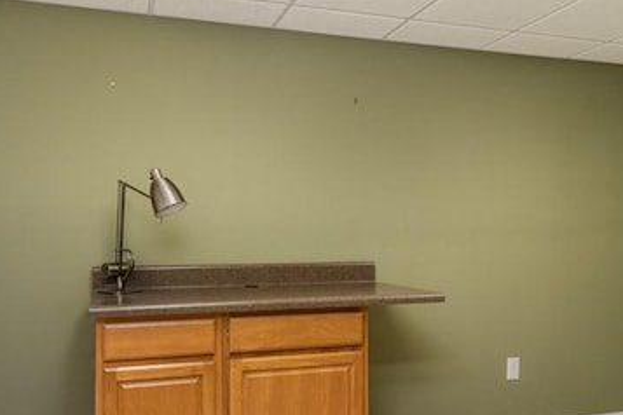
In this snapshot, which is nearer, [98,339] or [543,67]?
[98,339]

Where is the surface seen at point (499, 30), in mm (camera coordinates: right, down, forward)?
(936, -886, 2953)

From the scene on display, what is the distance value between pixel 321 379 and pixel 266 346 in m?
0.28

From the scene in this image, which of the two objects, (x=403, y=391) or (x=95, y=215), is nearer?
(x=95, y=215)

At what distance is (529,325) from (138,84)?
2.59m

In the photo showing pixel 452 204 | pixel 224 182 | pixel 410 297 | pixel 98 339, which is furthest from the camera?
pixel 452 204

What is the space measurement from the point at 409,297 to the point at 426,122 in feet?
4.13

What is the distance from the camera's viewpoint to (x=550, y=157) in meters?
3.40

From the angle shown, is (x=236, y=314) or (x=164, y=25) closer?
(x=236, y=314)

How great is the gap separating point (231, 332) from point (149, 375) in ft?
1.13

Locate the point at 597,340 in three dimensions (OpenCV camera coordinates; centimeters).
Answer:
(174, 84, 344)

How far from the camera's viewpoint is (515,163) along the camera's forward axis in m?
3.30

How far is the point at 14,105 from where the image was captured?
2.24 m

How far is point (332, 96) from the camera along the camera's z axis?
2878 mm

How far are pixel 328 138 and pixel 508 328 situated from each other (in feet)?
5.11

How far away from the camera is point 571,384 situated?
334 centimetres

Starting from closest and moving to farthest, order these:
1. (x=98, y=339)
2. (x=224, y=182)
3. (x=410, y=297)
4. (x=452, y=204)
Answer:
(x=98, y=339), (x=410, y=297), (x=224, y=182), (x=452, y=204)

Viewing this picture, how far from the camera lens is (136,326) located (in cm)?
179

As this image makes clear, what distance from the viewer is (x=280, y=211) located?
8.93ft

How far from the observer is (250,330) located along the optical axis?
77.7 inches

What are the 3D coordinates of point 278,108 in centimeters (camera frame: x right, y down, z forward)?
(-18, -49, 275)

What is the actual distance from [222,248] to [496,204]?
165 centimetres

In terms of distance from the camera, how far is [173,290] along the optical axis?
233 centimetres
